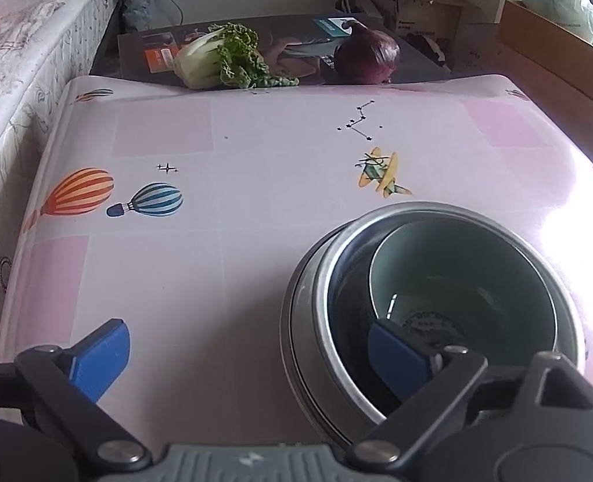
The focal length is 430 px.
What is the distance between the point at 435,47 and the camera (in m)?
1.485

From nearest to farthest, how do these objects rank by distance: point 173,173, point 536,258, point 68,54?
point 536,258 < point 173,173 < point 68,54

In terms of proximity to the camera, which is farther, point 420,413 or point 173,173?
point 173,173

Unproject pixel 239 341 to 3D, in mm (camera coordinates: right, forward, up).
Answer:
(-36, 271, -64)

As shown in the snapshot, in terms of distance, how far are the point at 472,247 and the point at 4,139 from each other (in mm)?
532

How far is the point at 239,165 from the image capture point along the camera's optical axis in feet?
1.286

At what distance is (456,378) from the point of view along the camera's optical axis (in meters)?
0.086

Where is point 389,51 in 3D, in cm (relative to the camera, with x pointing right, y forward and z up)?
(14.1, 58.2, 27.2)

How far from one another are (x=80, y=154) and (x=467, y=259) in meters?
0.359

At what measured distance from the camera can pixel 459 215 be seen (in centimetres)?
26.5

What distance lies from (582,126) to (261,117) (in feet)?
2.841

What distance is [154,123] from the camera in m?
0.429

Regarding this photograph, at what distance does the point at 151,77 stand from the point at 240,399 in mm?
533

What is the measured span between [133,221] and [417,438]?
0.311m

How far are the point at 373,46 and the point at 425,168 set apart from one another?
262mm

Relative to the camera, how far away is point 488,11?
134.8cm

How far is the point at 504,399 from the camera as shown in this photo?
0.289ft

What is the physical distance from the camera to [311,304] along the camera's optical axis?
0.224 m

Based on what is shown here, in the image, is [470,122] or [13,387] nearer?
[13,387]

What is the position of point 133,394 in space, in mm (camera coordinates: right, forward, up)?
(-96, 237, -93)

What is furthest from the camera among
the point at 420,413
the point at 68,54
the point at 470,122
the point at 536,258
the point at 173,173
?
the point at 68,54

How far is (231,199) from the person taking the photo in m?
0.360

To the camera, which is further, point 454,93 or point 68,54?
point 68,54
